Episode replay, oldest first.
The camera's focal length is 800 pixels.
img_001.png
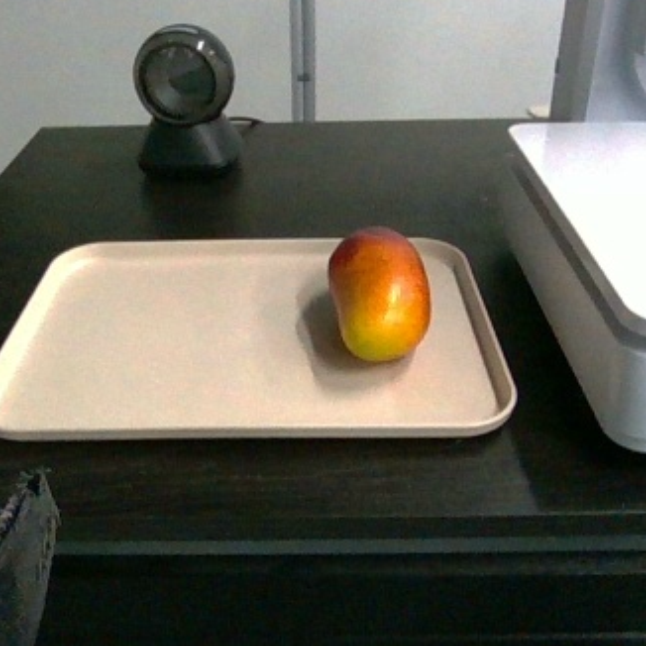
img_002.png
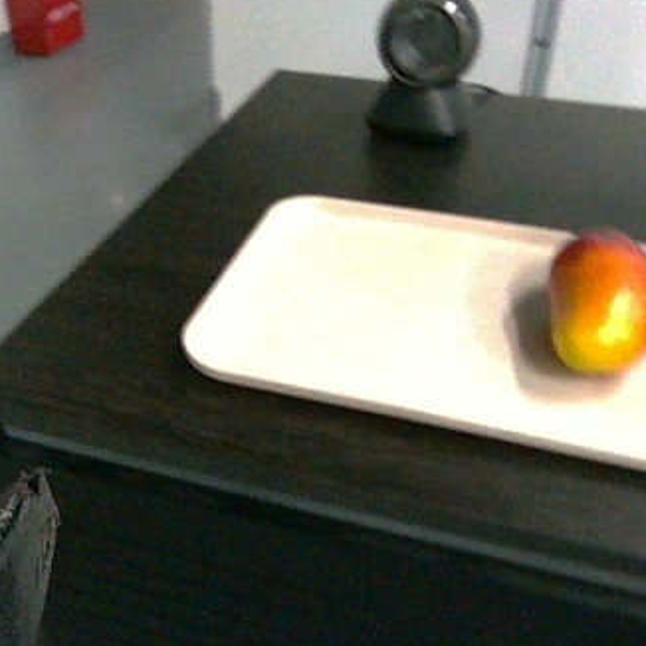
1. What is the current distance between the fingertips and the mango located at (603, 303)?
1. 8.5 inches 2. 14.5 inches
2
